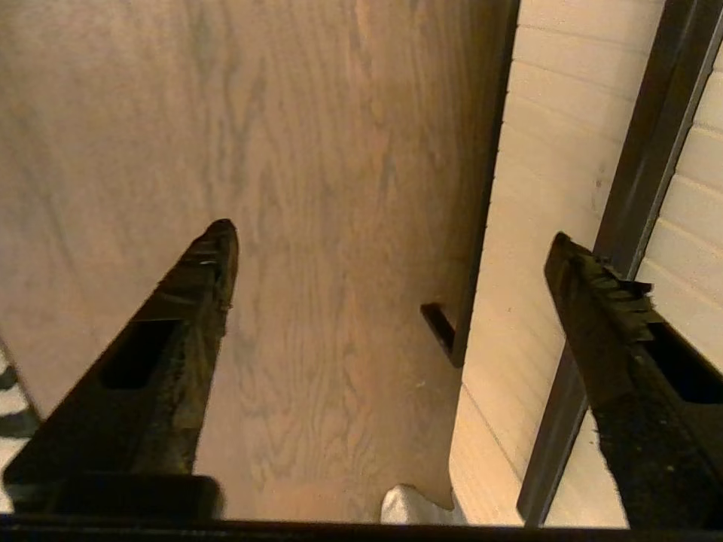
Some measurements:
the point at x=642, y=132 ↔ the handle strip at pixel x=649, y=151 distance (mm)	9
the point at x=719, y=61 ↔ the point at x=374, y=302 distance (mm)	404
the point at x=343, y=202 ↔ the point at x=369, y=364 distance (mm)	220
